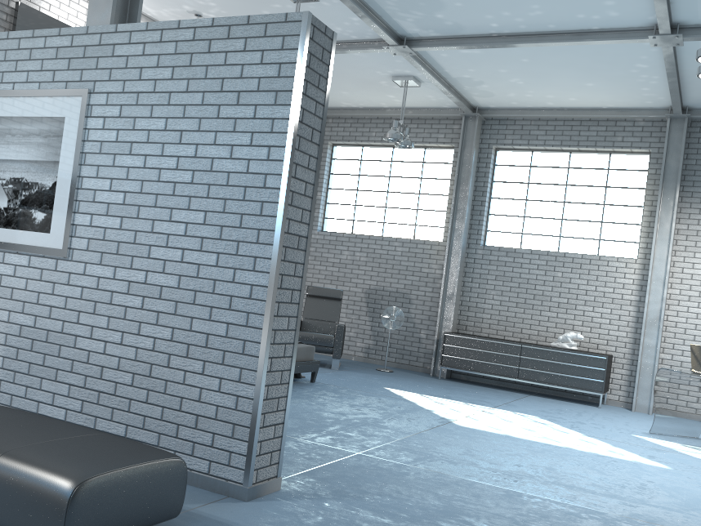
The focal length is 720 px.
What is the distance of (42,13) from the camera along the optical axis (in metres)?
7.39

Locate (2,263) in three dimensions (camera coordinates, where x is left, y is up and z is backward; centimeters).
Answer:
(219, 0, -458)

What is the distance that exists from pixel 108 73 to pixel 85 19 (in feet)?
14.2

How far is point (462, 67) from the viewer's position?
29.4 feet

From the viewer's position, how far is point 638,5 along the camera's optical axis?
260 inches

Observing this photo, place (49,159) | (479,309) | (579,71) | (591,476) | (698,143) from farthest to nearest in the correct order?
(479,309), (698,143), (579,71), (591,476), (49,159)

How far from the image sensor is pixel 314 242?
473 inches

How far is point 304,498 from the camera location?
379 cm

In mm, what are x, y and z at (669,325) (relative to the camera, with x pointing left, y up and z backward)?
(-4204, -824, -9492)

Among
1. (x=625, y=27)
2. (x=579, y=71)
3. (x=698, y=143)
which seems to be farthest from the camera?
(x=698, y=143)

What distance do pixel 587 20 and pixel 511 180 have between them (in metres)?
3.90

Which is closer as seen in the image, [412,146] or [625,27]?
[625,27]

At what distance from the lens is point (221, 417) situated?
12.3 feet

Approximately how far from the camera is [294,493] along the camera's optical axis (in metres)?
3.86

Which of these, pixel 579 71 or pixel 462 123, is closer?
pixel 579 71

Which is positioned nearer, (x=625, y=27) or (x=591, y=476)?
(x=591, y=476)

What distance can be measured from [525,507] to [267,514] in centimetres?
158

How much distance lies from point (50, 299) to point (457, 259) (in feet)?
23.4

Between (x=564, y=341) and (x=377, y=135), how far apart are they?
14.4 feet

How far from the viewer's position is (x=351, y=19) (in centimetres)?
785

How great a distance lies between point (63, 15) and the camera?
7796 mm

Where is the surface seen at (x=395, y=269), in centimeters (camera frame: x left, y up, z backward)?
(-71, -11, -1131)

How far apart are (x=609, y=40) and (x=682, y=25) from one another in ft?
2.15
